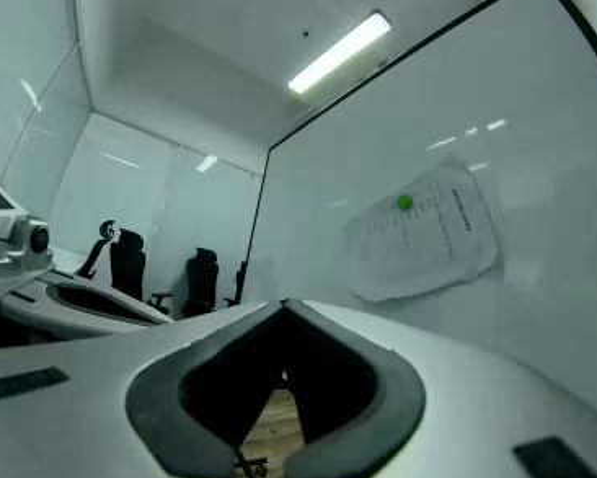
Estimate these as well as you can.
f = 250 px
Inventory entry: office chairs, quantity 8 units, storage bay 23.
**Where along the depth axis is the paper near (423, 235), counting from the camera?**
About 0.431m.

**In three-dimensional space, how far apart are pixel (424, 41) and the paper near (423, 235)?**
It's about 0.480m.

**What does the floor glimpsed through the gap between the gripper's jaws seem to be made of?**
It seems to be made of wood.

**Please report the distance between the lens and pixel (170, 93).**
2.535m or so.

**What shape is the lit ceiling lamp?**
It is a long, narrow rectangle.

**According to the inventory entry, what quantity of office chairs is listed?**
8 units

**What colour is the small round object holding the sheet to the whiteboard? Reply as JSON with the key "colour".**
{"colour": "green"}

